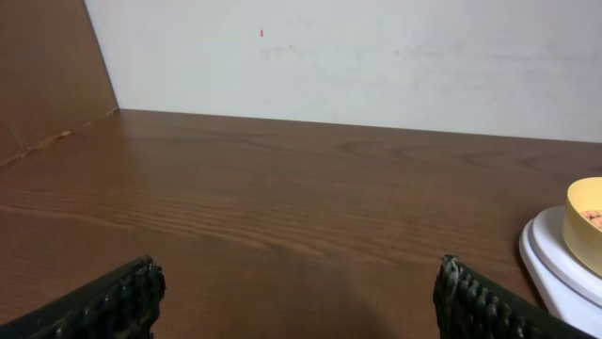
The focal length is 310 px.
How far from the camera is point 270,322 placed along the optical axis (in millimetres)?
254

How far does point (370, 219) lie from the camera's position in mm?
367

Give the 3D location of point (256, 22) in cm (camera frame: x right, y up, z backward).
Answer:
(-8.5, 26.6, -54.7)

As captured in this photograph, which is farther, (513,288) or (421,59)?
(421,59)

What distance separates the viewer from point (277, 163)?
48.2 centimetres

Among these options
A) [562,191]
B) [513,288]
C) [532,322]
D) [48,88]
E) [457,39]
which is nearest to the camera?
[532,322]

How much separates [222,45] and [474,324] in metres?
0.60

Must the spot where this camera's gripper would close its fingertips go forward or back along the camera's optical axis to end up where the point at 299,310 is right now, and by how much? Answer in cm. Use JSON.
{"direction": "forward", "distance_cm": 16.9}

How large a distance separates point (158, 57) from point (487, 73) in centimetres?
62.1

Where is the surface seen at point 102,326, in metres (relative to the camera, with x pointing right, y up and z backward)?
(-0.049, -0.038, -0.074)

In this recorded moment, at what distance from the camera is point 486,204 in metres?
0.39

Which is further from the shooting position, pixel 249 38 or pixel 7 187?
pixel 249 38

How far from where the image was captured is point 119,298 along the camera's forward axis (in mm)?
78

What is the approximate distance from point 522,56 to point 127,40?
72.8 centimetres

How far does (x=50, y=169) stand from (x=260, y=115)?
0.36m

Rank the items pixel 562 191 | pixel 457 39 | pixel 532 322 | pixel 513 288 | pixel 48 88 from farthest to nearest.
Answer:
pixel 48 88 → pixel 457 39 → pixel 562 191 → pixel 513 288 → pixel 532 322

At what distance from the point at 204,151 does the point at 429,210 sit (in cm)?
36.1

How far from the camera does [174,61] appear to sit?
24.14 inches

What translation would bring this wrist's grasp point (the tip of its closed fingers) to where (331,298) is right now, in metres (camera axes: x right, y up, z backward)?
(0.026, -0.082, -0.179)

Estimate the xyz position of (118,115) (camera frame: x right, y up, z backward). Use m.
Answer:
(-0.400, 0.118, -0.654)

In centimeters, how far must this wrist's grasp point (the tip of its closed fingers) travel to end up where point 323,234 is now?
25.3

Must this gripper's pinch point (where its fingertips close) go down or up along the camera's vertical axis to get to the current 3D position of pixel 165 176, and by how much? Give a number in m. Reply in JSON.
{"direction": "up", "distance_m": 0.024}

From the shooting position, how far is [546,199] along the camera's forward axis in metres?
0.40

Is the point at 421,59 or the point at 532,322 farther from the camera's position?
the point at 421,59

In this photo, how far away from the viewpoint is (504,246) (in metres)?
0.33

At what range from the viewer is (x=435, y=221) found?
364 mm

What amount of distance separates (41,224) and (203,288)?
0.23 metres
